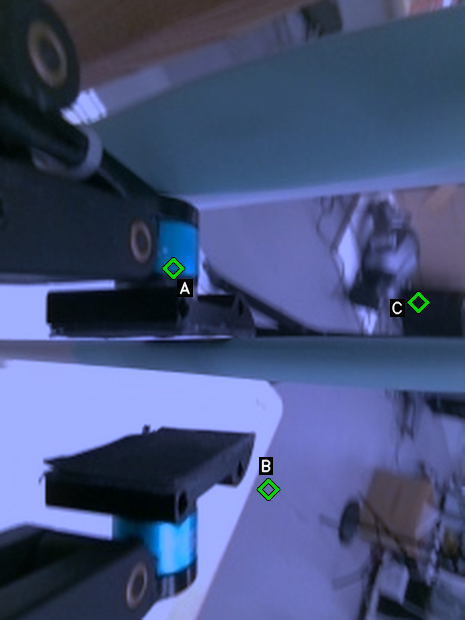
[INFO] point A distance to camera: 0.08 m.
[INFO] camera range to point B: 1.98 m.
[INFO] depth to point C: 3.12 m.
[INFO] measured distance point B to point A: 2.06 m.
